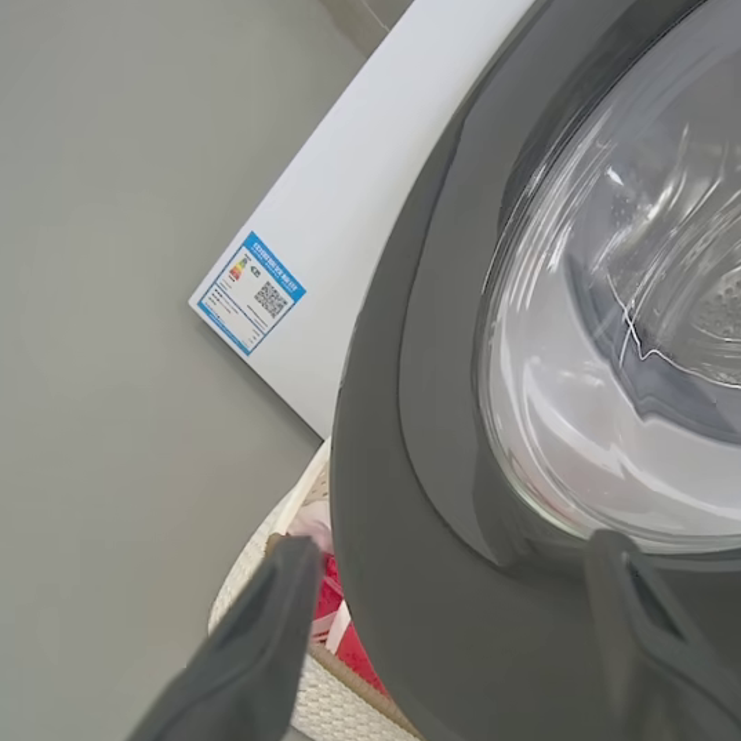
Point to the blue label, then give the depth in centimetres. column 247, row 291, 64 cm
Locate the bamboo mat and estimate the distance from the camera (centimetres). There isn't a bamboo mat in this view.
